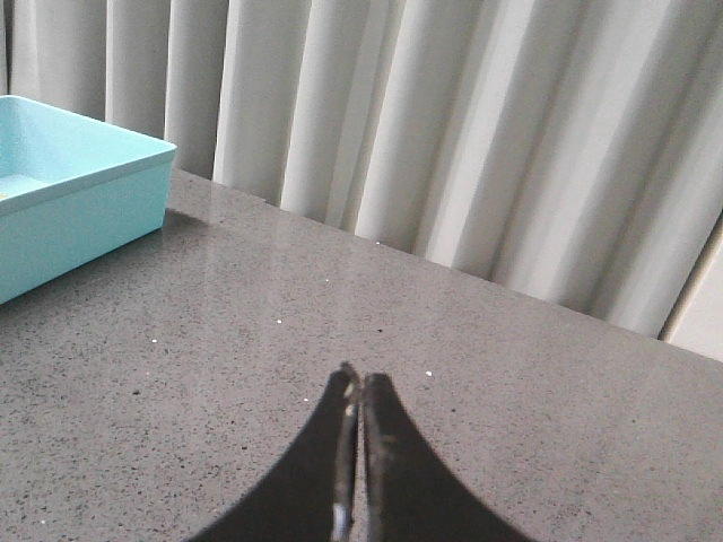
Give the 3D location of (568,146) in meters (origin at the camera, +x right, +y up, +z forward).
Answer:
(0.245, 0.137, 0.673)

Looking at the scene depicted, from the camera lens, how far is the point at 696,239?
634 millimetres

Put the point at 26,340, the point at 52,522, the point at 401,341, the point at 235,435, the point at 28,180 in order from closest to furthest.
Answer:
the point at 52,522, the point at 235,435, the point at 26,340, the point at 401,341, the point at 28,180

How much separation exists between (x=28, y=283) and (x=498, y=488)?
17.22 inches

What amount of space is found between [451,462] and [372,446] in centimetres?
37.1

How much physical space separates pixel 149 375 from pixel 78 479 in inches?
4.15

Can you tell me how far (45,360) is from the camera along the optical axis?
0.436 metres

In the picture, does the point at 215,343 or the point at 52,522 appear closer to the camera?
the point at 52,522

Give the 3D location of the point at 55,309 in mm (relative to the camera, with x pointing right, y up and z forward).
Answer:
(-275, -45, 495)

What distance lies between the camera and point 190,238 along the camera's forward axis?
0.667 meters

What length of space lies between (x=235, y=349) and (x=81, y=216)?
0.201m

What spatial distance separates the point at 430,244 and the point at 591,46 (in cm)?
30.8

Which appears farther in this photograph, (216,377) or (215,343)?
(215,343)

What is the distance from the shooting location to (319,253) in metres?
0.703

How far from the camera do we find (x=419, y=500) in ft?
0.226

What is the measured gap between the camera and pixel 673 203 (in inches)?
25.46

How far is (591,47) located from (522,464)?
0.468 m

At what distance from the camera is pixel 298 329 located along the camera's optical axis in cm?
54.4

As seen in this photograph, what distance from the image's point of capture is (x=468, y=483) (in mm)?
411

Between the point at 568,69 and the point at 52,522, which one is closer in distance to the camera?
the point at 52,522

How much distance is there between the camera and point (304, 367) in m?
0.494

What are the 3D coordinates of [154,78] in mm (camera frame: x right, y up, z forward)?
(-326, 278, 858)

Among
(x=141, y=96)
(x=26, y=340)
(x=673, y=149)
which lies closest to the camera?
(x=26, y=340)
